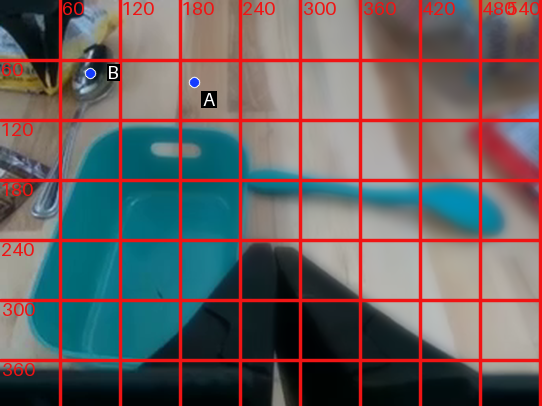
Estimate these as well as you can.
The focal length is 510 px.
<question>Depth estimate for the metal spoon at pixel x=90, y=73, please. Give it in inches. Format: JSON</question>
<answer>{"answer_in": 16.9}</answer>
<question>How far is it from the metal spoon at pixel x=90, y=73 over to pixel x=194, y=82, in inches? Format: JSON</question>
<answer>{"answer_in": 3.6}</answer>
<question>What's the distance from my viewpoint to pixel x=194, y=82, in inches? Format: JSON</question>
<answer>{"answer_in": 17.7}</answer>
